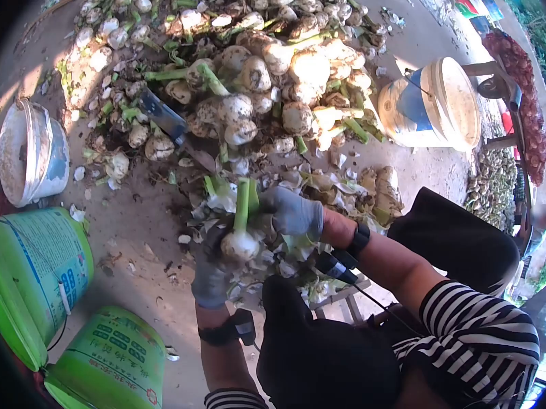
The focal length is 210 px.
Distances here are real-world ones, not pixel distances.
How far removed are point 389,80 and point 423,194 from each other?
0.42 metres

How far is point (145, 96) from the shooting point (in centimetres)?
31.0

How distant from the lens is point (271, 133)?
0.34 metres

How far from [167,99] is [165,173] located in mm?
163

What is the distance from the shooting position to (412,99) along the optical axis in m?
0.40

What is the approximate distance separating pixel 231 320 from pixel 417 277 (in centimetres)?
30.6

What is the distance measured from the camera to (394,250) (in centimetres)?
27.2

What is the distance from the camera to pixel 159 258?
451mm

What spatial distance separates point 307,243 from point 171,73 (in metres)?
0.45

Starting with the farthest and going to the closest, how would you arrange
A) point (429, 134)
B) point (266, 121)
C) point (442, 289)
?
point (429, 134) → point (266, 121) → point (442, 289)

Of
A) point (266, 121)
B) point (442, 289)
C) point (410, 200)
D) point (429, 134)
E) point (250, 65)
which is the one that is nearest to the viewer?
point (442, 289)

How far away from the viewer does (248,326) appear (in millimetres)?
314

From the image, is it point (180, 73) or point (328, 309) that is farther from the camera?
point (328, 309)

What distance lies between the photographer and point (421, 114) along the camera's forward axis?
1.283ft

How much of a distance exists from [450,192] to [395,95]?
603 millimetres

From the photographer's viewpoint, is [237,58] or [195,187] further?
[195,187]

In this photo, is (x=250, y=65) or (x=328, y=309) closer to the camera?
(x=250, y=65)

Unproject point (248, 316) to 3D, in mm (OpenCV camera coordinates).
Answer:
(-44, 191, 318)

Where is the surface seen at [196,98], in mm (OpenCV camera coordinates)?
(-151, -204, 349)

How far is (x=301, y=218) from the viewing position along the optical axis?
288 mm

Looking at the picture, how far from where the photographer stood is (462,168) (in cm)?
73.6

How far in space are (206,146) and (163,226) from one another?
8.36 inches

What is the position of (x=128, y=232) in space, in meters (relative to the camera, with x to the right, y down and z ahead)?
(-0.359, 0.072, 0.424)
